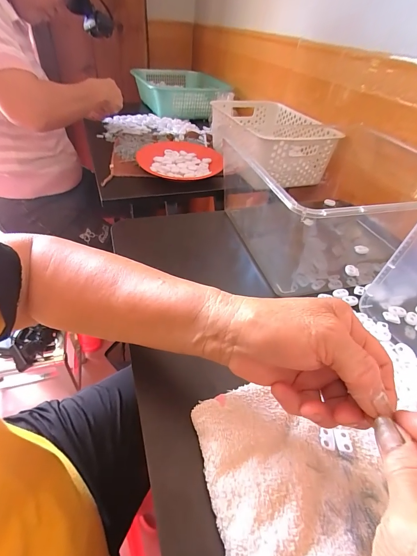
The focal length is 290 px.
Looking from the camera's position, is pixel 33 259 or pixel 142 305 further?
pixel 33 259

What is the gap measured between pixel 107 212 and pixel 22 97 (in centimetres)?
32.6

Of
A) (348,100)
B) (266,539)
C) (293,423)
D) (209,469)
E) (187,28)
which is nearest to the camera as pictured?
(266,539)

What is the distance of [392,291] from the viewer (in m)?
0.402

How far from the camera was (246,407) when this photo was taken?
0.265 m

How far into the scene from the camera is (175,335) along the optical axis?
0.757 feet

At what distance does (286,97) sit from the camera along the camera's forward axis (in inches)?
40.03

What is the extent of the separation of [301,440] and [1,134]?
0.832 meters

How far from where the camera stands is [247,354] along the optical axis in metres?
0.203

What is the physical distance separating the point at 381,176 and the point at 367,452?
1.686 feet

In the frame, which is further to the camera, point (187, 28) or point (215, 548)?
point (187, 28)

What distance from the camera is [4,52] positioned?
504 mm

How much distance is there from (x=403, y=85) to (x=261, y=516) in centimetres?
62.2

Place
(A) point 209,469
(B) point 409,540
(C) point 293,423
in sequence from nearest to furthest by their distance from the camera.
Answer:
(B) point 409,540, (A) point 209,469, (C) point 293,423

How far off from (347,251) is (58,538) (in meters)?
0.512

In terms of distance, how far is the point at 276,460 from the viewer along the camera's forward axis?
9.10 inches

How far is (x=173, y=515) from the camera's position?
0.220 meters

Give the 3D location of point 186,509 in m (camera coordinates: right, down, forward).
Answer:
(-0.017, 0.174, 0.222)

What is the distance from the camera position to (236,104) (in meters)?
0.787

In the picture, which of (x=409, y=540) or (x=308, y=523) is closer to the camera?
(x=409, y=540)

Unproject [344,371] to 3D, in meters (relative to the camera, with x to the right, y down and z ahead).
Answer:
(0.084, 0.058, 0.182)

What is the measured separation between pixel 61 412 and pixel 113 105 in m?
0.695

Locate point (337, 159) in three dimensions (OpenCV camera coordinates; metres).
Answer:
(0.278, -0.256, 0.636)
